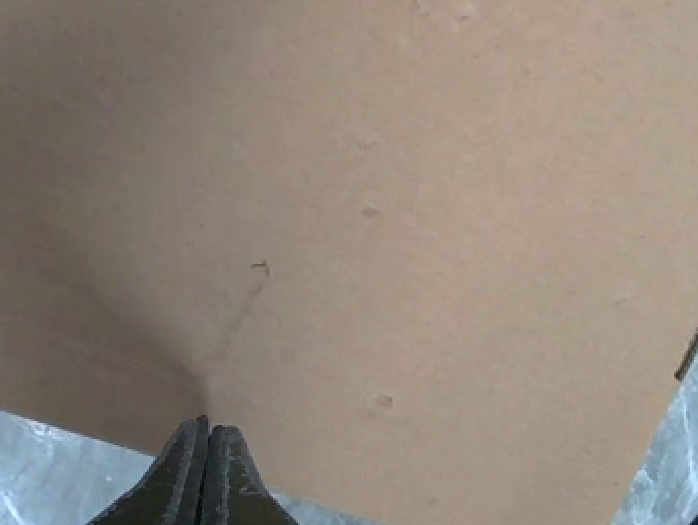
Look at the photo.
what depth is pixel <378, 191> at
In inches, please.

6.6 inches.

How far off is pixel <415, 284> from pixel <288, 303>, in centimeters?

3.0 centimeters.

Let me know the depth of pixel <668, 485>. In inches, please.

12.9 inches.

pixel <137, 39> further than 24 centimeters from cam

Nope.

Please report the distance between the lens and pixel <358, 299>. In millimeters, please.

170 millimeters.

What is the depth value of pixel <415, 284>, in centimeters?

17.6 centimeters.

